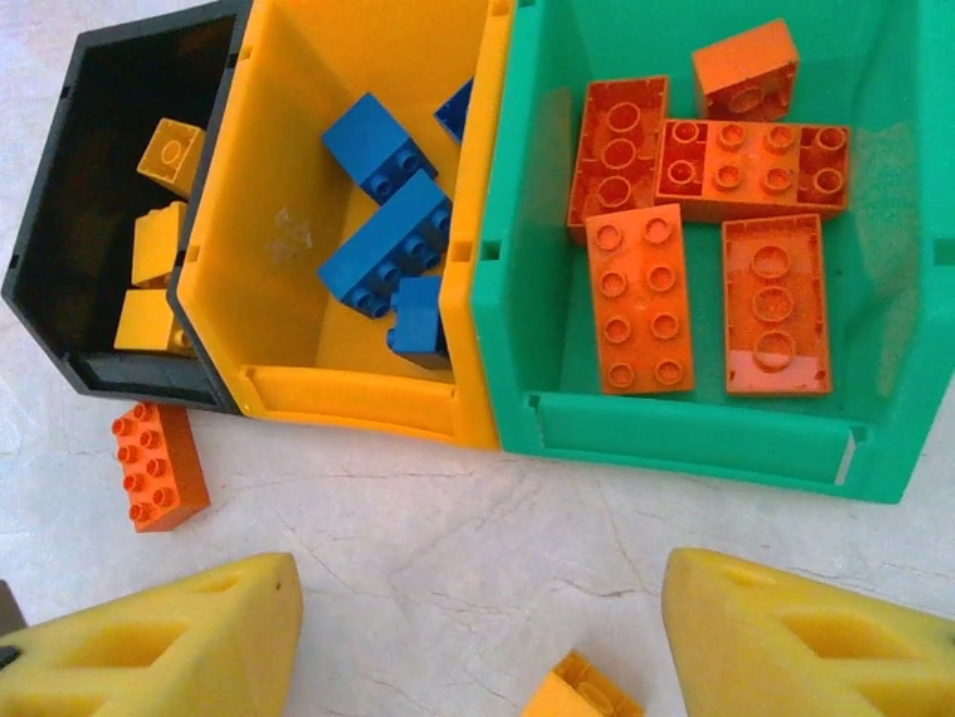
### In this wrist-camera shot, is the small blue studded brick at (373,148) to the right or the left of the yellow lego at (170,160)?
Right

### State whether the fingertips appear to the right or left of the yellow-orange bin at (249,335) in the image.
Right

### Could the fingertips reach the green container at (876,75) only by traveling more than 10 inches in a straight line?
No

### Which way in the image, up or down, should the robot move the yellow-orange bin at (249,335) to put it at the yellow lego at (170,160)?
Up

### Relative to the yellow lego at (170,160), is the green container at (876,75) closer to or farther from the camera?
Closer

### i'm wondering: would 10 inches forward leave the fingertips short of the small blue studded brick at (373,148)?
No

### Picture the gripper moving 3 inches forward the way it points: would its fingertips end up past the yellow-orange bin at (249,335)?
No

